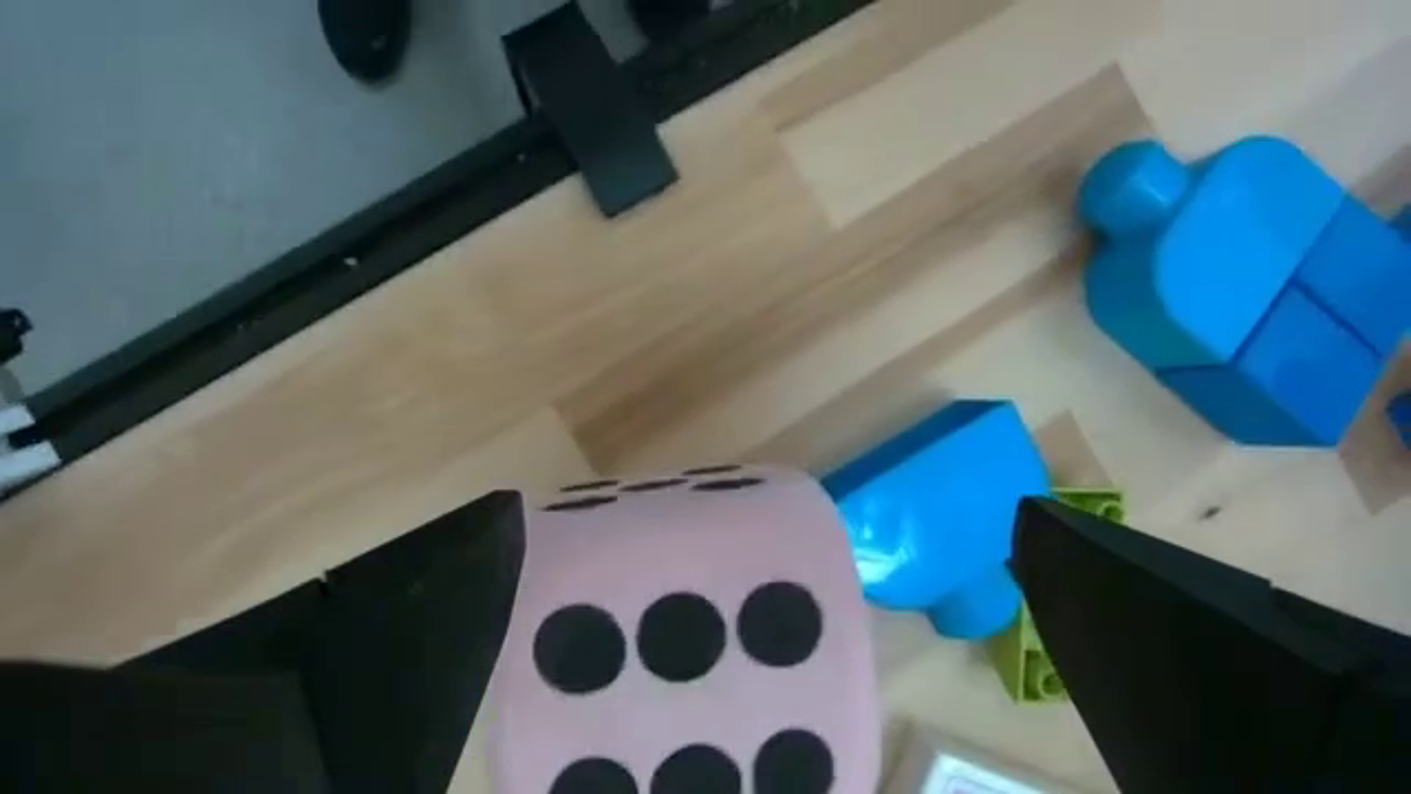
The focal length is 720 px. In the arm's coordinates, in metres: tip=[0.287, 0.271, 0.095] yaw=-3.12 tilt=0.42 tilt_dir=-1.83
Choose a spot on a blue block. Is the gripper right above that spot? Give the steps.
Blue block: pixel (938, 519)
Spot straight below the gripper: (736, 498)
Gap right in the picture ≈ 0.063 m
Gap up in the picture ≈ -0.009 m
Picture right, in the arm's axes = (cos(yaw), sin(yaw)) = (cos(-3.12), sin(-3.12)) = (-1.000, -0.022)
Picture up, in the arm's axes = (-sin(yaw), cos(yaw)) = (0.022, -1.000)
Move = gap right × picture right + gap up × picture up = 0.063 × (-1.000, -0.022) + (-0.009) × (0.022, -1.000) = (-0.063, 0.008) m
New position = tip + move = (0.287, 0.271) + (-0.063, 0.008) = (0.224, 0.279) m
Length of the move = √((-0.063)² + 0.008²) = 0.064 m
Lined up (within 0.02 m)? 0.064 ≥ 0.02, so no
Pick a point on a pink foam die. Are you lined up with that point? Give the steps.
Pink foam die: pixel (695, 629)
Spot straight below the gripper: (736, 498)
Gap right in the picture ≈ -0.009 m
Gap up in the picture ≈ -0.024 m
Picture right, in the arm's axes = (cos(yaw), sin(yaw)) = (cos(-3.12), sin(-3.12)) = (-1.000, -0.022)
Picture up, in the arm's axes = (-sin(yaw), cos(yaw)) = (0.022, -1.000)
Move = gap right × picture right + gap up × picture up = -0.009 × (-1.000, -0.022) + (-0.024) × (0.022, -1.000) = (0.008, 0.024) m
New position = tip + move = (0.287, 0.271) + (0.008, 0.024) = (0.295, 0.295) m
Length of the move = √(0.008² + 0.024²) = 0.025 m
Lined up (within 0.02 m)? 0.025 ≥ 0.02, so no
